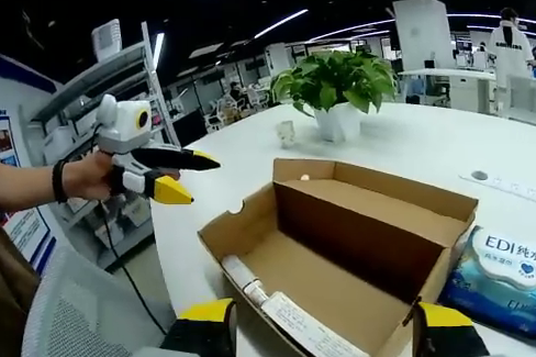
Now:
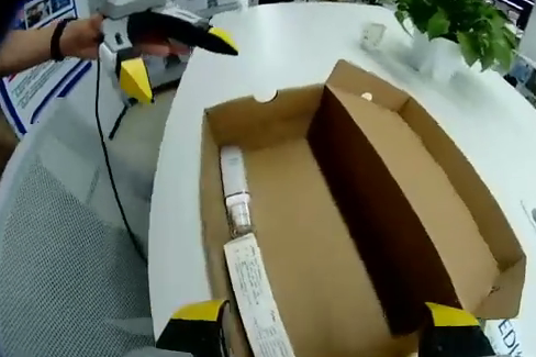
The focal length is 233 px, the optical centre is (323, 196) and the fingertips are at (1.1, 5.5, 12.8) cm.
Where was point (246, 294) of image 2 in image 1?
[294, 326]
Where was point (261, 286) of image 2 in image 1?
[302, 316]
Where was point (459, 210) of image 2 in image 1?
[414, 209]
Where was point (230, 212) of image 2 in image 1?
[251, 297]
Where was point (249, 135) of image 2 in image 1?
[238, 242]
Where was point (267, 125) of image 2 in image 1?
[247, 230]
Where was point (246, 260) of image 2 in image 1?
[282, 307]
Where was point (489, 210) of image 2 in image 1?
[436, 195]
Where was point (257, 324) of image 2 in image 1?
[312, 340]
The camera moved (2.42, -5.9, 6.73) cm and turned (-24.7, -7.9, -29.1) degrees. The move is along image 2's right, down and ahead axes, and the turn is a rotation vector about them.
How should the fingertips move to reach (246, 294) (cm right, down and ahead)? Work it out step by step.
Same point in image 1: (294, 326)
Lens distortion: significant, but it mostly cancels in the depth
Without the rotation = (294, 326) rotated by (24.7, 7.9, 29.1) degrees = (298, 198)
Disparity in y = 198 - 294 = -96 px
Pixels from centre = 198 - 196 = 2 px
Depth = (focal length · move down - pixels from centre · move ahead) / disparity = (233 · (-5.9) - 2 · 6.73) / (-96) = (-1374.7 - 13.46) / (-96) = -1388.16 / (-96) = 14.5 cm
Right of the camera ≈ -5.3 cm
Down from the camera ≈ 6.8 cm
Offset = (right, down, depth) - fingertips = (-5.3, 6.8, 14.5) - (1.1, 5.5, 12.8) = (-6.4, 1.3, 1.7) cm
If I closed now, would that point be between the fingertips? no
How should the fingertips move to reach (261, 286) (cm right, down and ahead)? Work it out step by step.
Same point in image 1: (302, 316)
Lens distortion: significant, but it mostly cancels in the depth
Without the rotation = (302, 316) rotated by (24.7, 7.9, 29.1) degrees = (308, 195)
Disparity in y = 195 - 286 = -91 px
Pixels from centre = 195 - 196 = -1 px
Depth = (focal length · move down - pixels from centre · move ahead) / disparity = (233 · (-5.9) - (-1) · 6.73) / (-91) = (-1374.7 - (-6.73)) / (-91) = -1367.97 / (-91) = 15.0 cm
Right of the camera ≈ -4.3 cm
Down from the camera ≈ 6.2 cm
Offset = (right, down, depth) - fingertips = (-4.3, 6.2, 15.0) - (1.1, 5.5, 12.8) = (-5.4, 0.7, 2.2) cm
If I closed now, would that point be between the fingertips? no
